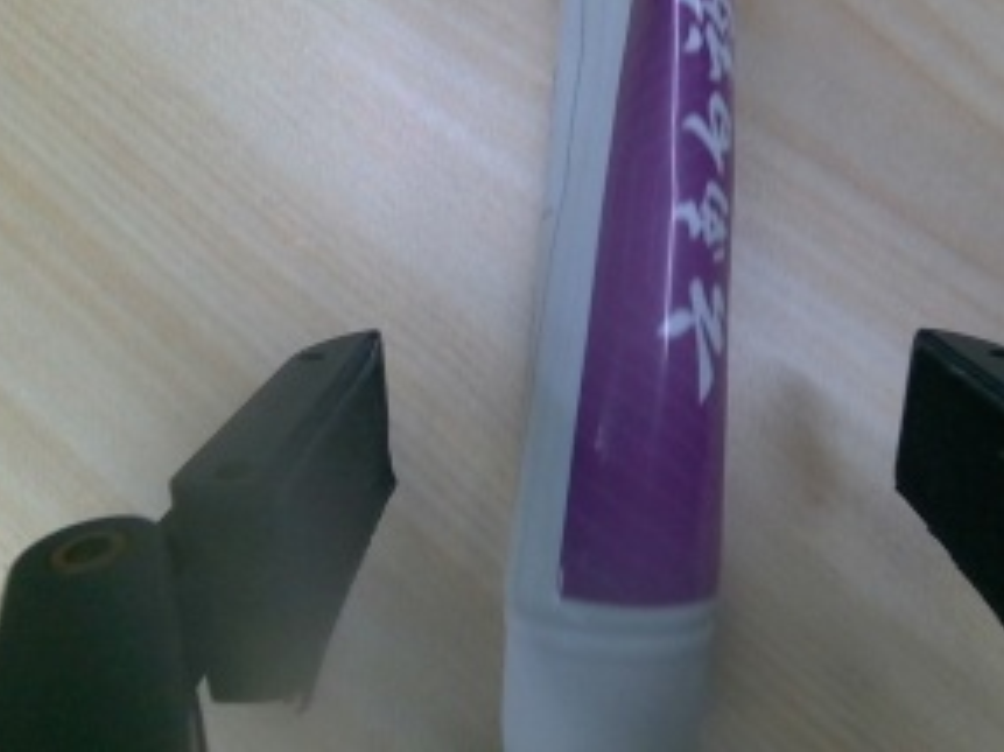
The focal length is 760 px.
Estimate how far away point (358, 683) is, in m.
0.120
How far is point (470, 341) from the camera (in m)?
0.128
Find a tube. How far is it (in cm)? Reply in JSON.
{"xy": [617, 550], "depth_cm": 9.2}
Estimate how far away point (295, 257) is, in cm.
12.9
